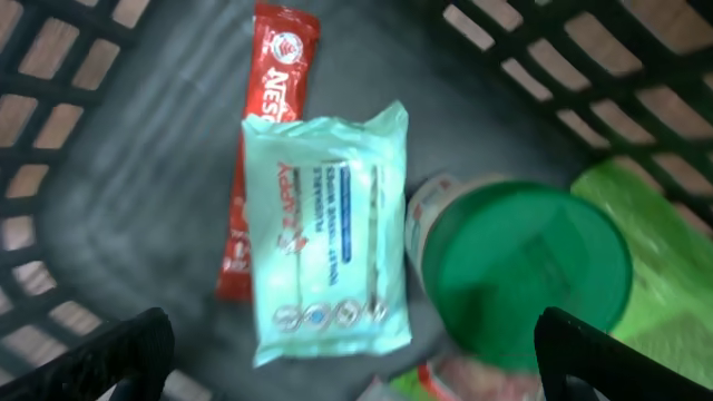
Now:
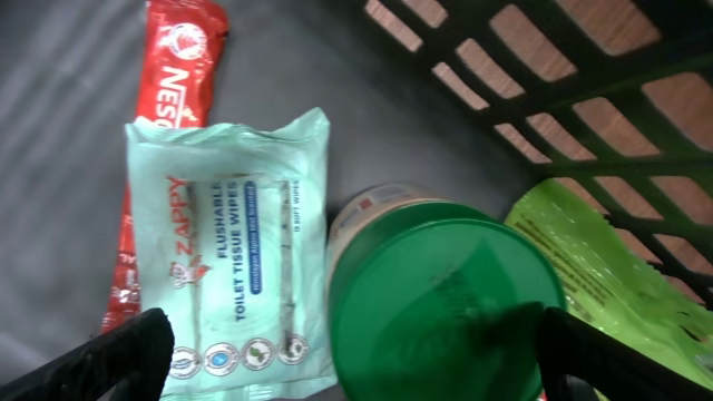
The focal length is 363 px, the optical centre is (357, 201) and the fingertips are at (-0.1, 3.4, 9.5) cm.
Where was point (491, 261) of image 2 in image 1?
[567, 225]
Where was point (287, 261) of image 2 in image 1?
[374, 234]
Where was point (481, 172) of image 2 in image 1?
[542, 154]
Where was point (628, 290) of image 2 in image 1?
[682, 259]
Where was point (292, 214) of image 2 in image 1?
[379, 193]
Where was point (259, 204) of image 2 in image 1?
[352, 185]
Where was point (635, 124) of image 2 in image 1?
[693, 107]
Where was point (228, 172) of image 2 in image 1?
[327, 158]
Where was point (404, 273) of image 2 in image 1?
[493, 237]
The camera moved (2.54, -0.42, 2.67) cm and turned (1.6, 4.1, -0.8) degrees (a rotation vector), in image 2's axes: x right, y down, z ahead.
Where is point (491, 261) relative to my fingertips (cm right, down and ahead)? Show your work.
In image 1: (567, 225)
Lens distortion: small
Without the rotation = (567, 225) rotated by (-1.6, -4.1, 0.8) degrees = (534, 237)
Disparity in x = 534 - 491 = 43 px
Pixels from centre = 534 - 357 = 177 px
Depth = (focal length · move right - pixels from centre · move ahead) / disparity = (363 · 2.54 - 177 · 2.67) / 43 = (922.02 - 472.59) / 43 = 449.43 / 43 = 10.5 cm
Right of the camera = (x - centre x) · depth / focal length = (491 - 357) · 10.5 / 363 = 3.9 cm
Down from the camera = (y - centre y) · depth / focal length = (261 - 201) · 10.5 / 363 = 1.7 cm
Offset = (right, down, depth) - fingertips = (3.9, 1.7, 10.5) - (-0.1, 3.4, 9.5) = (4.0, -1.7, 1.0) cm
Is that point where the fingertips would close? no
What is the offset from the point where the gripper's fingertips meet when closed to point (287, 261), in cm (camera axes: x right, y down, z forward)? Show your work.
In image 1: (374, 234)
Lens distortion: small
Without the rotation = (374, 234) rotated by (-1.6, -4.1, 0.8) degrees = (347, 244)
Disparity in x = 347 - 287 = 60 px
Pixels from centre = 347 - 357 = -10 px
Depth = (focal length · move right - pixels from centre · move ahead) / disparity = (363 · 2.54 - (-10) · 2.67) / 60 = (922.02 - (-26.7)) / 60 = 948.72 / 60 = 15.8 cm
Right of the camera = (x - centre x) · depth / focal length = (287 - 357) · 15.8 / 363 = -3.0 cm
Down from the camera = (y - centre y) · depth / focal length = (261 - 201) · 15.8 / 363 = 2.6 cm
Offset = (right, down, depth) - fingertips = (-3.0, 2.6, 15.8) - (-0.1, 3.4, 9.5) = (-2.9, -0.8, 6.3) cm
Is that point where the fingertips would close? no
